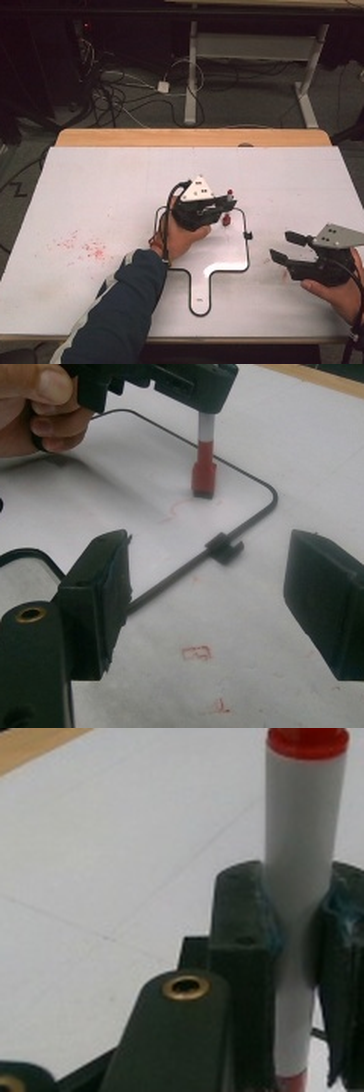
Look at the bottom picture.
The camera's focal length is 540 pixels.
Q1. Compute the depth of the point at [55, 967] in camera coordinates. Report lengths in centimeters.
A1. ~21.4 centimeters.

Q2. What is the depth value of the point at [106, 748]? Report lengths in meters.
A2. ~0.380 meters.

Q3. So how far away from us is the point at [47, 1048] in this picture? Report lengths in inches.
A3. ~7.2 inches.

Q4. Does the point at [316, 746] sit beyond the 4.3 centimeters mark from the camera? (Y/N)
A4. Y.

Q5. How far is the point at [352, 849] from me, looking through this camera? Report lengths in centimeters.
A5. ~26.7 centimeters.

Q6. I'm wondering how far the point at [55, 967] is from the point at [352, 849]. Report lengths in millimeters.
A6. ~155 millimeters.

